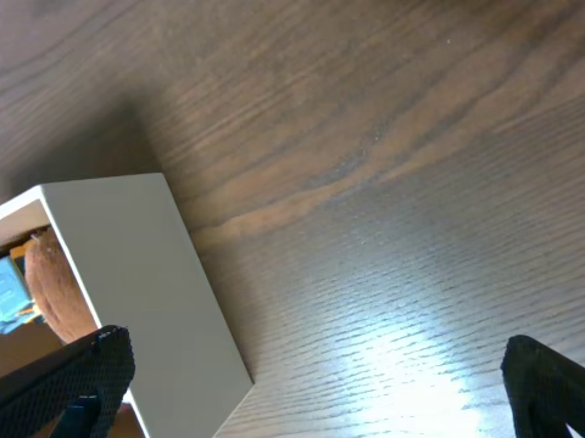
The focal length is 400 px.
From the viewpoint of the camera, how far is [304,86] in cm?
26.6

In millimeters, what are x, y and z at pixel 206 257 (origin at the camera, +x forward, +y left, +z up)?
(316, 67, -30)

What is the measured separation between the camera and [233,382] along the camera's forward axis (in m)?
0.30

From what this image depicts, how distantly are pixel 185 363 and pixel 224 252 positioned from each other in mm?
84

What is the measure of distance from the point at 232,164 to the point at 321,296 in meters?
0.12

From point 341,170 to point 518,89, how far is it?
11.6 centimetres

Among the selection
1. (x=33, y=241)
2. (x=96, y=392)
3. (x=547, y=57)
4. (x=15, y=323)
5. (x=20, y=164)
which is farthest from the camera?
(x=20, y=164)

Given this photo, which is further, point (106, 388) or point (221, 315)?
point (221, 315)

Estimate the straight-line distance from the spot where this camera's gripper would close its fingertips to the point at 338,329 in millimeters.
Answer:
199

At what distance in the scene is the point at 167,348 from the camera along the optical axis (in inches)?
10.18

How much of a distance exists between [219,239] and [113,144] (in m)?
0.12

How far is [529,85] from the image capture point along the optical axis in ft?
0.71

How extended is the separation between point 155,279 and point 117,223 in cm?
4.4

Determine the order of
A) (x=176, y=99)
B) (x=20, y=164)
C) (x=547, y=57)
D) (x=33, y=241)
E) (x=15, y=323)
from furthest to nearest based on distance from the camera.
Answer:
(x=20, y=164) → (x=15, y=323) → (x=176, y=99) → (x=33, y=241) → (x=547, y=57)

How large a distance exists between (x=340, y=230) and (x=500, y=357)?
0.13 metres

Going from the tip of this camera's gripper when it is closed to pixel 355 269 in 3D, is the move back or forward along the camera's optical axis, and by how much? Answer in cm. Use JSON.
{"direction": "forward", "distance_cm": 17.9}

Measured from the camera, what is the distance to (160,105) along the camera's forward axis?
1.011 feet

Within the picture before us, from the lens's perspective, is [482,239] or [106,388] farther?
[482,239]

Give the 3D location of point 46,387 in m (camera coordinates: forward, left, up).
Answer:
(0.072, 0.043, -0.030)

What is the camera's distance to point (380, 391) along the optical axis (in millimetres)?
282

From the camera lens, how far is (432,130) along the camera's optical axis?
241 millimetres

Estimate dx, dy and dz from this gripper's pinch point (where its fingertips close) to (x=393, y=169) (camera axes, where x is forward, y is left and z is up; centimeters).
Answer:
(15.9, -6.0, 6.7)

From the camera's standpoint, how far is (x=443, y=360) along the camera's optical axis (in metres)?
0.26

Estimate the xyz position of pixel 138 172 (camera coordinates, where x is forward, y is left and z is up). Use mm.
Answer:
(325, 124, 38)

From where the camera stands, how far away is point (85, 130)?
0.34m

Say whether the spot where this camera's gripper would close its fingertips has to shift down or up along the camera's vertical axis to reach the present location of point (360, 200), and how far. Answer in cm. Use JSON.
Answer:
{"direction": "up", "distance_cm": 4.7}

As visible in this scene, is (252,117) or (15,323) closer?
(252,117)
